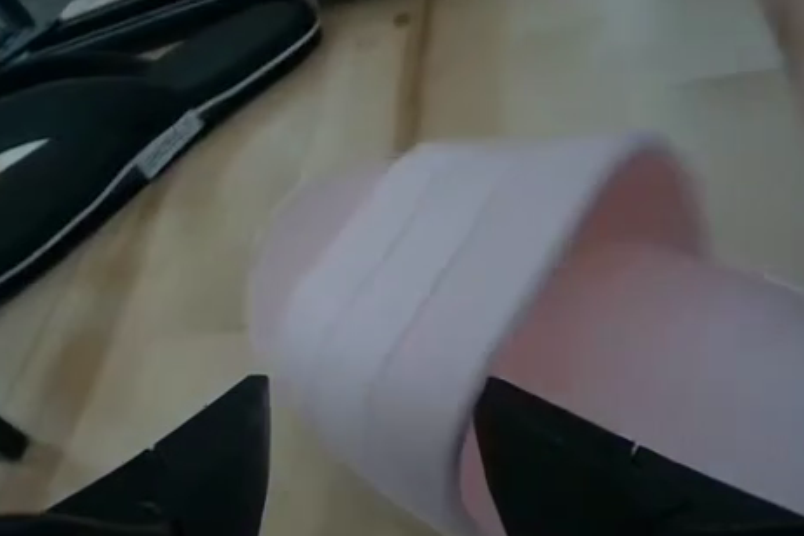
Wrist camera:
Input: Suppose the lens is sharp at the distance of the thin black flip-flop at (115,110). Is the pink slide at (489,258) blurry from being behind the focus or in front of the focus?
A. behind the focus
B. in front of the focus
Output: B. in front of the focus
Input: Shifting the gripper to the camera's left: is that moving closer to the thin black flip-flop at (115,110)?
A. yes
B. no
Output: A. yes
Input: A person stands across from the camera looking straight at it. To that person, is the thin black flip-flop at (115,110) on the left or right side of the pink slide at (489,258)?
A. right
B. left
Output: A. right
Input: Considering only the thin black flip-flop at (115,110) and the pink slide at (489,258), is the thin black flip-flop at (115,110) in the foreground or the background?
A. the foreground
B. the background
Output: B. the background
